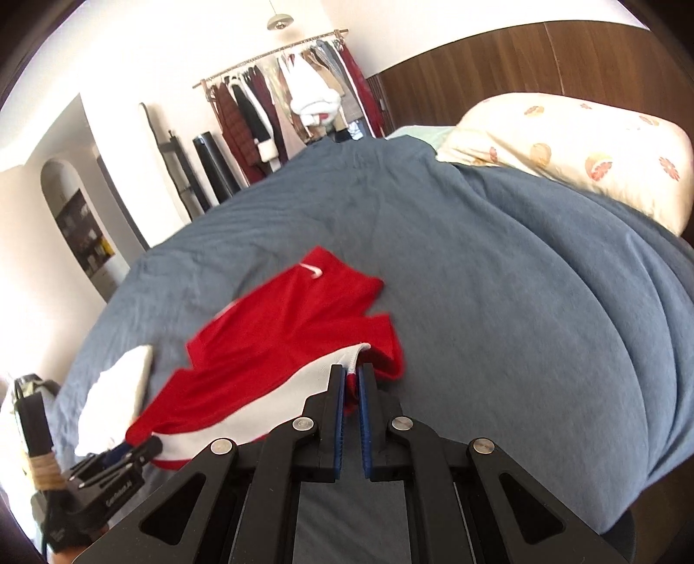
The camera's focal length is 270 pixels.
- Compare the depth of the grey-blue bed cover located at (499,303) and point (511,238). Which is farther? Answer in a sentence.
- It would be point (511,238).
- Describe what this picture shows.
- A black gripper reaches over a bed with a grey-blue cover, where a red and white garment lies, with a patterned pillow and a rail of hanging clothes further back.
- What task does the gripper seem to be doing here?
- It seems to be handling or folding a red and white piece of clothing on a bed.
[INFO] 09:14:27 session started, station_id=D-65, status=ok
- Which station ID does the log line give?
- D-65
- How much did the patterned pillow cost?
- The photo can't tell that.
